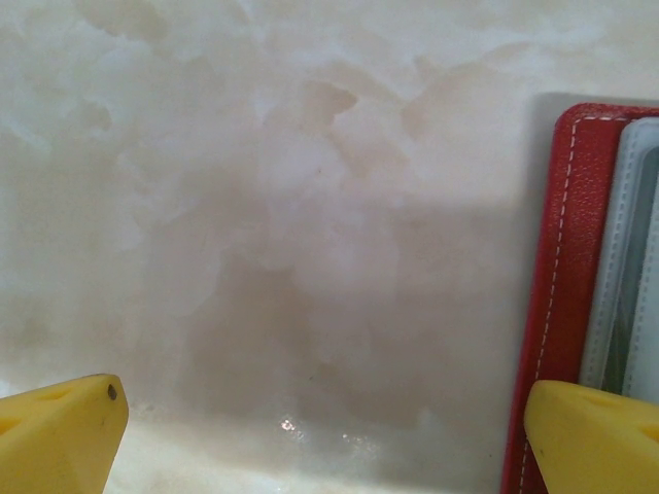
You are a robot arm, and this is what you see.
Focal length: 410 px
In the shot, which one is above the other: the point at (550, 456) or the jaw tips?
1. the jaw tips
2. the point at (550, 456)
1
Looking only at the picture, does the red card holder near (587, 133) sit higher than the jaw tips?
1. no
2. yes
2
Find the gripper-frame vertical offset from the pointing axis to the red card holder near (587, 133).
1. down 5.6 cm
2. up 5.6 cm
2
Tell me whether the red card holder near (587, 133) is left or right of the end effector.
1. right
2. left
1
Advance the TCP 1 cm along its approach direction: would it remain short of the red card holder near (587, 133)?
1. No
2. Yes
2
